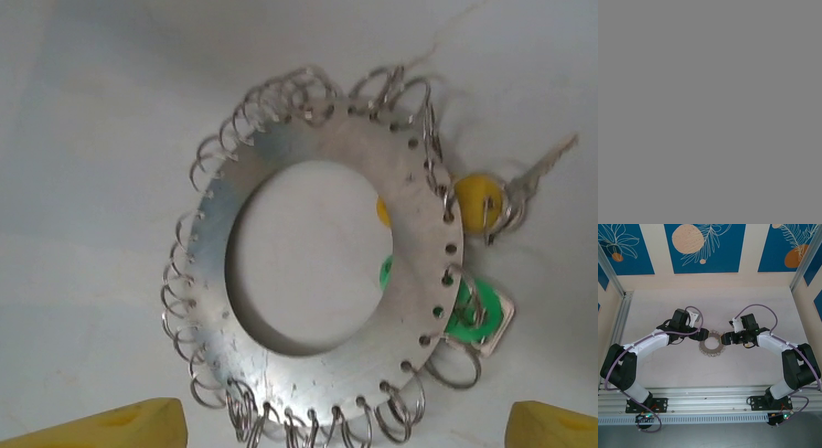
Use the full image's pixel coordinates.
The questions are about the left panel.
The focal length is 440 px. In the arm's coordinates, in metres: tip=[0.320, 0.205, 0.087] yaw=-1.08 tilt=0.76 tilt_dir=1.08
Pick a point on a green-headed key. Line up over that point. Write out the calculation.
Green-headed key: at (474, 307)
Spot straight below the gripper: (440, 382)
Error right in the picture ≈ 0.015 m
Error up in the picture ≈ 0.027 m
Picture right, in the arm's axes = (cos(yaw), sin(yaw)) = (cos(-1.08), sin(-1.08)) = (0.471, -0.882)
Picture up, in the arm's axes = (-sin(yaw), cos(yaw)) = (0.882, 0.471)
Move = error right * picture right + error up * picture up = 0.015 * (0.471, -0.882) + 0.027 * (0.882, 0.471) = (0.031, -0.001) m
Target = tip + move = (0.320, 0.205) + (0.031, -0.001) = (0.351, 0.204) m
Length of the move = sqrt(0.031^2 + (-0.001)^2) = 0.031 m
Already lined up (within 0.02 m)? 0.031 >= 0.02, so no
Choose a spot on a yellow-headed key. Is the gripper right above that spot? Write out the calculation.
Yellow-headed key: at (480, 201)
Spot straight below the gripper: (440, 382)
Error right in the picture ≈ 0.018 m
Error up in the picture ≈ 0.065 m
Picture right, in the arm's axes = (cos(yaw), sin(yaw)) = (cos(-1.08), sin(-1.08)) = (0.471, -0.882)
Picture up, in the arm's axes = (-sin(yaw), cos(yaw)) = (0.882, 0.471)
Move = error right * picture right + error up * picture up = 0.018 * (0.471, -0.882) + 0.065 * (0.882, 0.471) = (0.066, 0.015) m
Target = tip + move = (0.320, 0.205) + (0.066, 0.015) = (0.386, 0.220) m
Length of the move = sqrt(0.066^2 + 0.015^2) = 0.068 m
Lined up (within 0.02 m)? 0.068 >= 0.02, so no
